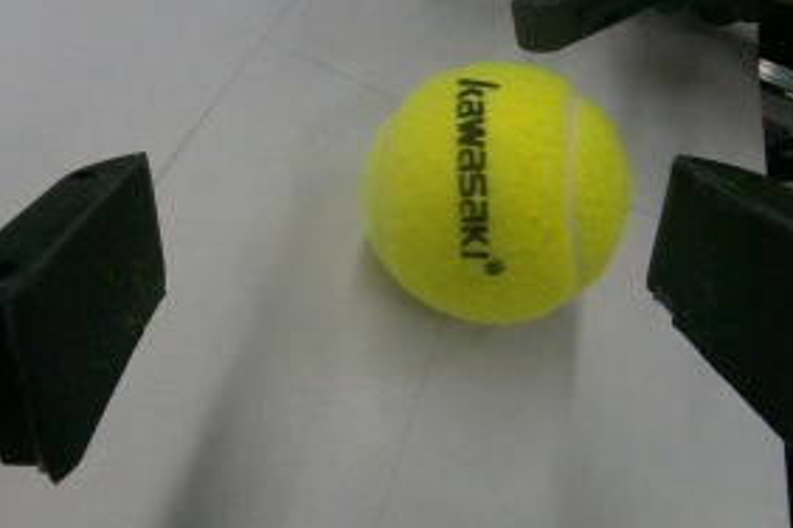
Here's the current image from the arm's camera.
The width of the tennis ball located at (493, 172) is 6.0 centimeters.
